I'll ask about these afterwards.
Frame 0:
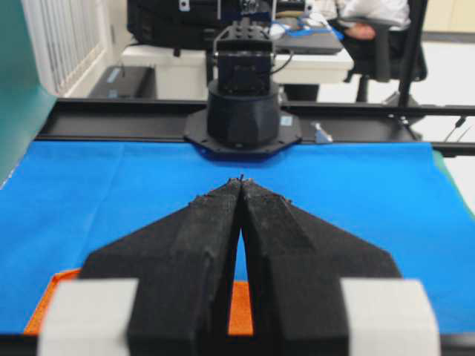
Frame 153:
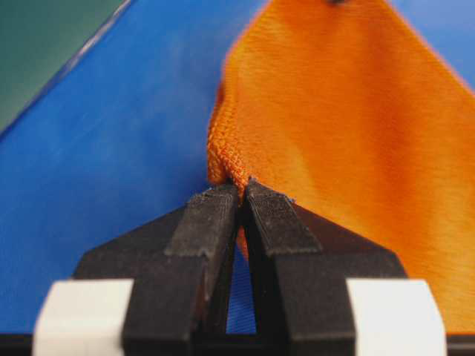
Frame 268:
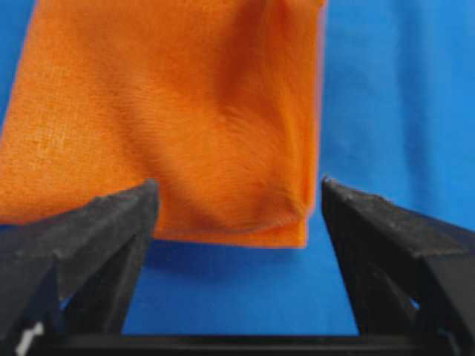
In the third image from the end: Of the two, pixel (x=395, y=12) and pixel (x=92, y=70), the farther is pixel (x=395, y=12).
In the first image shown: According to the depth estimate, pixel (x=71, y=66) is 1.39 m from the camera.
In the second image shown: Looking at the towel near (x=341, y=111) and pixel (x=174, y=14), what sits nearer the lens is the towel near (x=341, y=111).
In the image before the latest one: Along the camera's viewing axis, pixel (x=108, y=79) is 0.27 m out.
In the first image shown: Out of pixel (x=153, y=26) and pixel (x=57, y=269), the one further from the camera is pixel (x=153, y=26).
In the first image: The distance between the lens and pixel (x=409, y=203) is 0.67 m.
